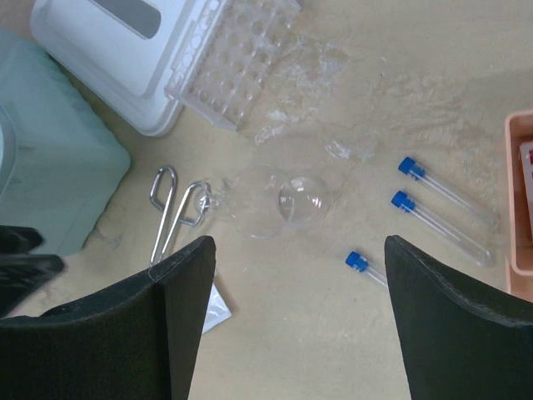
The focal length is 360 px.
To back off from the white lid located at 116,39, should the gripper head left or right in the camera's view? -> Right.
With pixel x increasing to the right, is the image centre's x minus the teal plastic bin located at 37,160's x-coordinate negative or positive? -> Positive.
